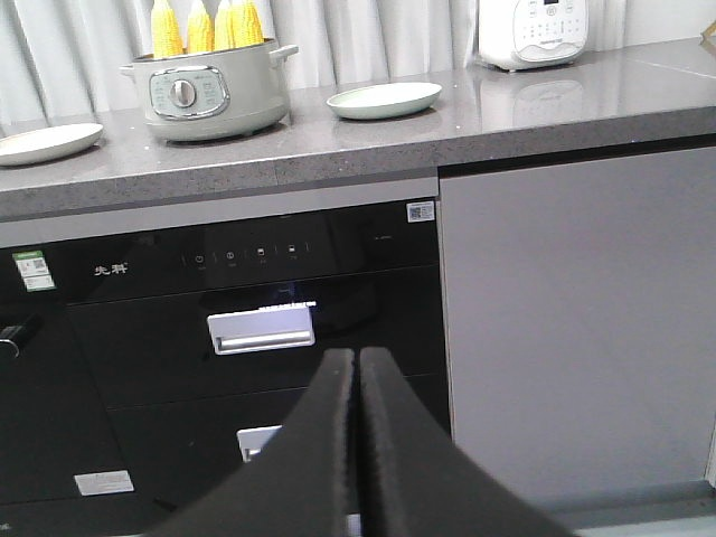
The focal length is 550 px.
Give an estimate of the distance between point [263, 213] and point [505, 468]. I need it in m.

~0.657 meters

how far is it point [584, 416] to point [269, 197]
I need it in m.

~0.670 meters

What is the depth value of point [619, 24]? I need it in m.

~1.282 meters

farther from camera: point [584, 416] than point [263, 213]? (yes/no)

yes

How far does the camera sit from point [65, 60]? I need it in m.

~1.316 meters

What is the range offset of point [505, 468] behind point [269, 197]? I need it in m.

~0.238 meters

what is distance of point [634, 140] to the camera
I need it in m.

~0.750 meters

